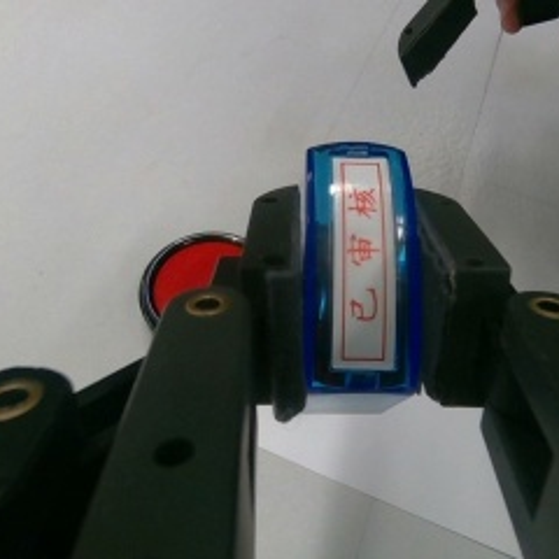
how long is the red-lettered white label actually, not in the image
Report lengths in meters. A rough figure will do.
0.04 m
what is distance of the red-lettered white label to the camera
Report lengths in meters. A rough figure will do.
0.10 m
